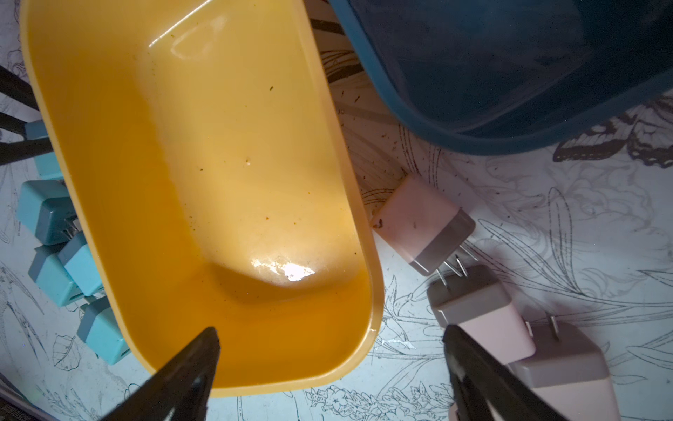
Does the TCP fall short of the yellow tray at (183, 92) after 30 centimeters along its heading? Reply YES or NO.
NO
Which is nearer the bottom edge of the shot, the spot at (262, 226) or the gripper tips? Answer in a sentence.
The gripper tips are nearer the bottom of the shot than the spot at (262, 226).
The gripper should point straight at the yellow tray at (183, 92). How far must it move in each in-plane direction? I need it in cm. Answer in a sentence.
The offset is 11.9 centimeters left and 8.0 centimeters up.
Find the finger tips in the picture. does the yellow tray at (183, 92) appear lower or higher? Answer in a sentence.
The yellow tray at (183, 92) is higher in the picture.
